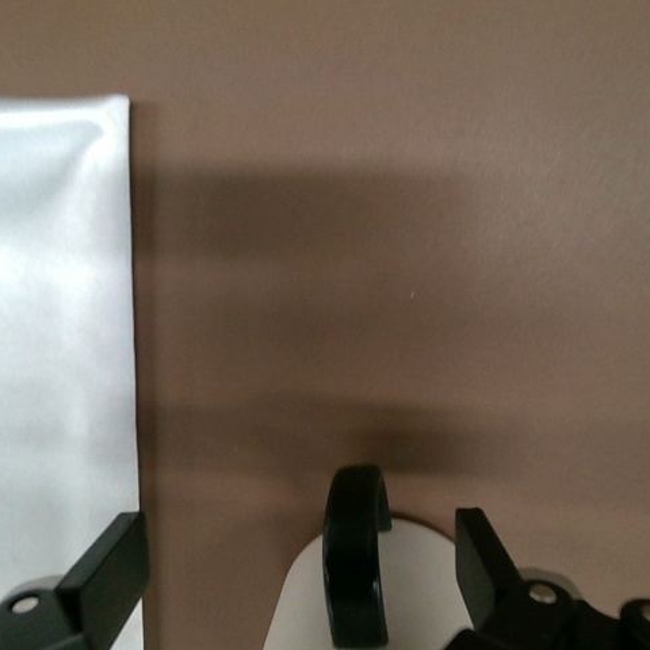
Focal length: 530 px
Query: What is the up/down distance the TCP must travel in the tool frame to align with the white mug near <354, 582>?
Result: 1.1cm down
Query: Where's the white mug near <354, 582> relative to the claw, left or right?
Result: right
